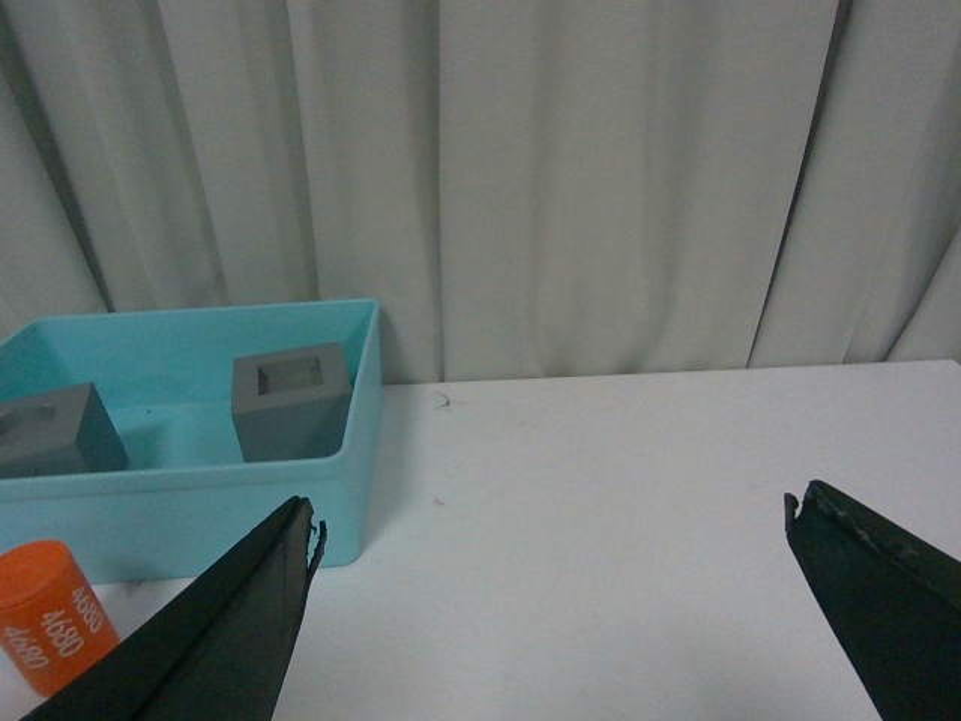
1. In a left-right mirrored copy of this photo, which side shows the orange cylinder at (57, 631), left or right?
right
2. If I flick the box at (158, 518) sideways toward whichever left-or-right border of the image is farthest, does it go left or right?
right
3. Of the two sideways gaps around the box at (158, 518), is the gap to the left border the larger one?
no
